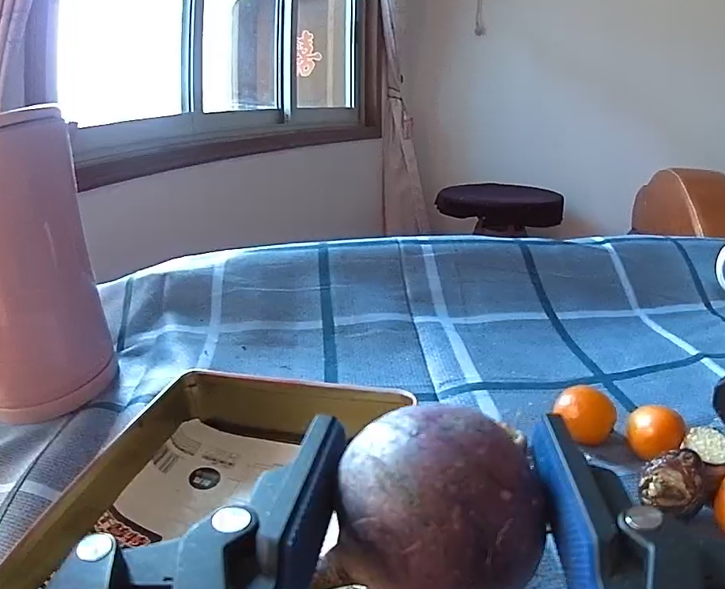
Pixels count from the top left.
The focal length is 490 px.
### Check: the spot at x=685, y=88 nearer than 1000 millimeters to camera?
no

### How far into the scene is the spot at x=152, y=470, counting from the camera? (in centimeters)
24.6 centimeters

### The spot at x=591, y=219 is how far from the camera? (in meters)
2.321 meters

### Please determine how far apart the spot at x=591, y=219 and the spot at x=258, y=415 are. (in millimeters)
2436 millimeters

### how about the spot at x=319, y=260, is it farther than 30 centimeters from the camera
yes

